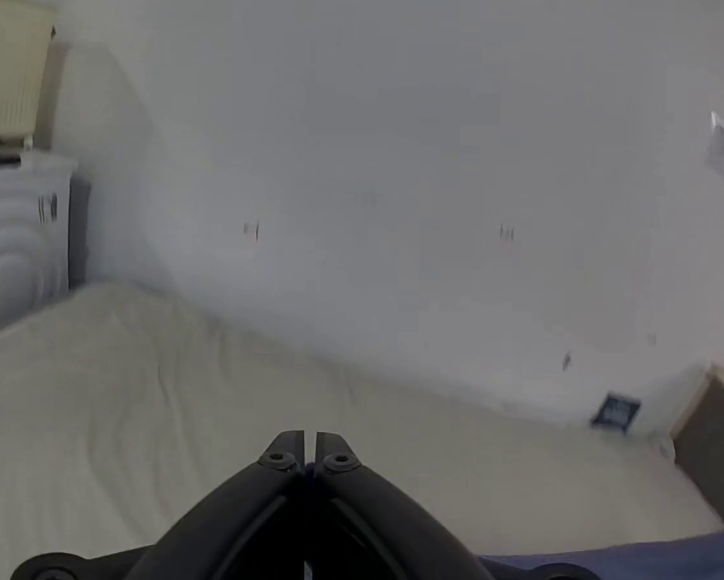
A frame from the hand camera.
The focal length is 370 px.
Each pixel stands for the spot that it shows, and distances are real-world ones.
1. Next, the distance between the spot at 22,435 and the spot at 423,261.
931 mm
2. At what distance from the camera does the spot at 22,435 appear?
387 mm
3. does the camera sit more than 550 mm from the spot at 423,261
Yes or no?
yes
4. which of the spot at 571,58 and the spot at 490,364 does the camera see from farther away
the spot at 490,364
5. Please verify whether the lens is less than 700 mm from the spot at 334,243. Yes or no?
no
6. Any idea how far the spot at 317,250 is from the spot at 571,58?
835 mm
